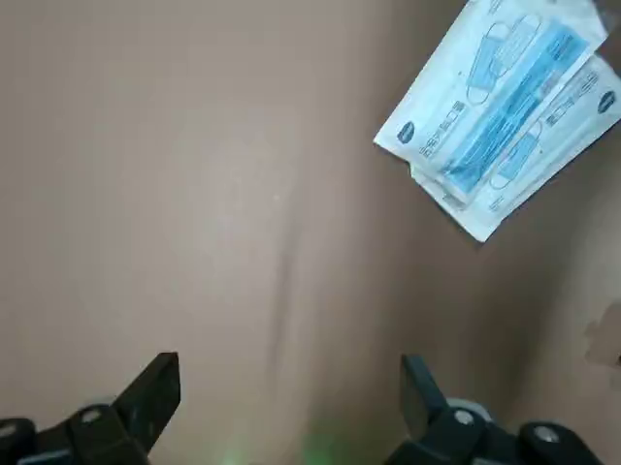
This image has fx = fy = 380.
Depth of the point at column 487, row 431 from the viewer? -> About 91mm.
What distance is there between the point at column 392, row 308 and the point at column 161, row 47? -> Roughly 467mm.
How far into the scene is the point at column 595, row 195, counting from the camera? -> Its depth is about 495mm.
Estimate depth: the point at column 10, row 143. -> Around 502mm.
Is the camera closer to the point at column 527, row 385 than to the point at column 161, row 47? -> Nope.
